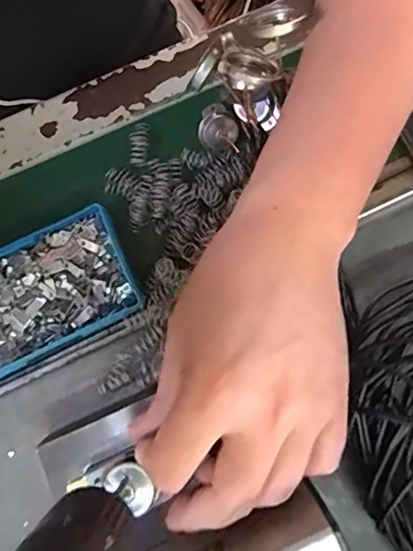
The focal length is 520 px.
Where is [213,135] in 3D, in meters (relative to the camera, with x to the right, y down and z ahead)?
(0.004, -0.094, 0.335)

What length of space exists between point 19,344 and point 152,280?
0.089 metres

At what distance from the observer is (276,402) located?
22.3 cm

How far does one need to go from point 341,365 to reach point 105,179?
0.191 metres

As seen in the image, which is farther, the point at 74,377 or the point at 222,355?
the point at 74,377

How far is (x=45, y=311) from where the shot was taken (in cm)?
33.0

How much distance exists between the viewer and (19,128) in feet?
1.128

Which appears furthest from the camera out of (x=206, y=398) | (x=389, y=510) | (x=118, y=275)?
(x=118, y=275)

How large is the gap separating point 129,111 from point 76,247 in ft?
0.329

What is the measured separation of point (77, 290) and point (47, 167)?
3.45 inches

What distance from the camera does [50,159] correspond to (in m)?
0.344

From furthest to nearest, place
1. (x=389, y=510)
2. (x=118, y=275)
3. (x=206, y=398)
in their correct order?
(x=118, y=275) → (x=389, y=510) → (x=206, y=398)

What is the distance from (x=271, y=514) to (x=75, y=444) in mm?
102

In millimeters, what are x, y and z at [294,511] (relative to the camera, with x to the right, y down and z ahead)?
(39, 102, 255)

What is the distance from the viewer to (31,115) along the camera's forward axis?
345 mm

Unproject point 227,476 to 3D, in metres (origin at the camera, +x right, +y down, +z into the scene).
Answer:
(0.008, 0.080, 0.233)

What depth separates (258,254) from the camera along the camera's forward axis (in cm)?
22.8

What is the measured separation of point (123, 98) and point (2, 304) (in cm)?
15.7

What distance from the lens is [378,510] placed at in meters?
0.295

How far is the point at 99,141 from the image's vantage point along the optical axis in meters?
0.343

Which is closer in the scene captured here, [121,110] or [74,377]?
[74,377]

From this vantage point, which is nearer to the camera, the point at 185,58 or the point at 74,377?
the point at 74,377

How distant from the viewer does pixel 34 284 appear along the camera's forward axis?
33.2 centimetres
